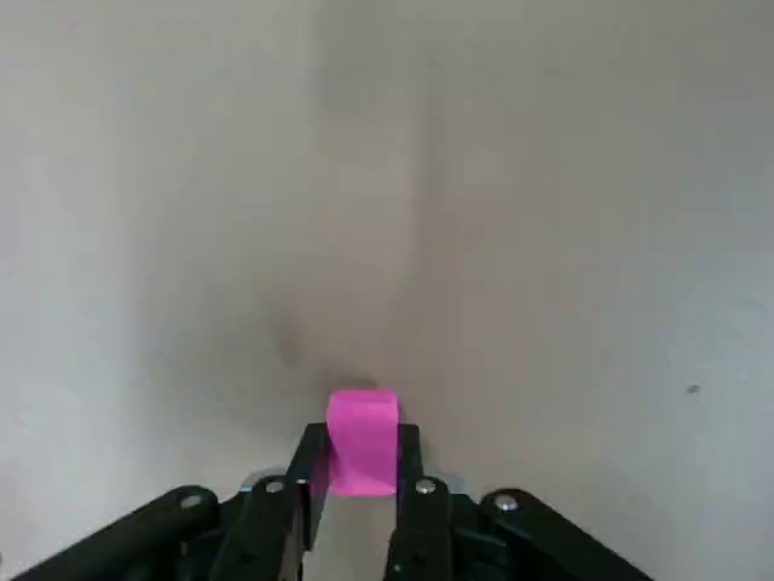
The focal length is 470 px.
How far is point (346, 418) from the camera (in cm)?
15.0
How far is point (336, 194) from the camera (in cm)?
16.4
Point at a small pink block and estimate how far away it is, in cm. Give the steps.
Pixel: (360, 416)
Opposite edges: (362, 391), (362, 495)
Size in the image = 495 - 391 = 104 px
Physical size: about 3.4 cm
Depth = focal length * physical size / size in the image = 470 * 3.4 / 104 = 15.4 cm
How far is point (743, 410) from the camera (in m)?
0.178
